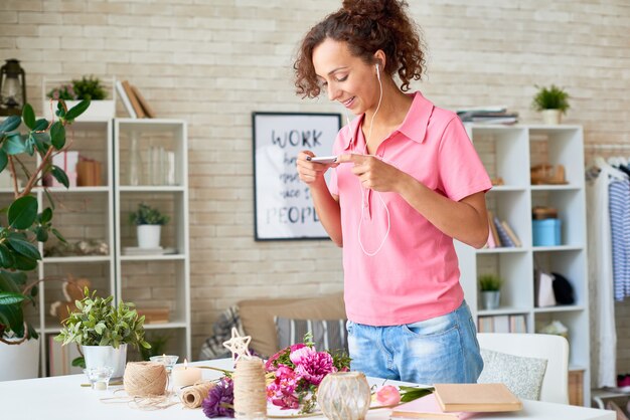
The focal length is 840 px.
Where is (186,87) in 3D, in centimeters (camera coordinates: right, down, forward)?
(-72, -69, 472)

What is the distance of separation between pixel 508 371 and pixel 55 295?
262cm

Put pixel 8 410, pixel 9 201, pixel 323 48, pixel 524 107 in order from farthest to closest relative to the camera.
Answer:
1. pixel 524 107
2. pixel 9 201
3. pixel 323 48
4. pixel 8 410

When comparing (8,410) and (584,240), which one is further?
(584,240)

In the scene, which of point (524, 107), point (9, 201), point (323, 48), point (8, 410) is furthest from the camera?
point (524, 107)

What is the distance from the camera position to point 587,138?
544 cm

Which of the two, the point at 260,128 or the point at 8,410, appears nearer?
the point at 8,410

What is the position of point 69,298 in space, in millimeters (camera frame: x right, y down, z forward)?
(-1246, 453, 4266)

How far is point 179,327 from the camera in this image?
4.45 meters

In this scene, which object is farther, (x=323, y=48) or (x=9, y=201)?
(x=9, y=201)

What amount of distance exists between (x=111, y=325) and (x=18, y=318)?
1.51m

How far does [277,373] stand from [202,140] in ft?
10.5

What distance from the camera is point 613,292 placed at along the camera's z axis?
16.8ft

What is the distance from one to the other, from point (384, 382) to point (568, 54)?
13.6ft

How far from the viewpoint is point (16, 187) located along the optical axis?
12.4ft

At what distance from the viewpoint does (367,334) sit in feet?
6.31

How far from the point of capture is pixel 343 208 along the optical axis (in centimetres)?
206

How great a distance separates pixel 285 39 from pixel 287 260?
1.29 metres

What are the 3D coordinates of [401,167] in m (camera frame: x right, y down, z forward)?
(0.20, -0.10, 1.96)

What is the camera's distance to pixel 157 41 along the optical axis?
4680 mm

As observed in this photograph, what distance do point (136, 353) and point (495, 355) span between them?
228cm

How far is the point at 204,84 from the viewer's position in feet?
15.6

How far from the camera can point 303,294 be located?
16.1 ft
